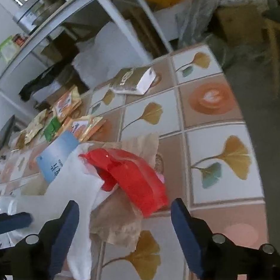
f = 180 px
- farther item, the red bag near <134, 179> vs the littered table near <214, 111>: the littered table
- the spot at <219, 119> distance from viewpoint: 0.21 metres
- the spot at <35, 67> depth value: 1.51 metres
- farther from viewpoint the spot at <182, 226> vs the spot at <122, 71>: the spot at <122, 71>
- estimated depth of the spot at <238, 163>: 0.17 metres
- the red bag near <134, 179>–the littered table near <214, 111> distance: 0.14 metres
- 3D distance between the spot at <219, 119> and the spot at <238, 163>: 0.06 metres
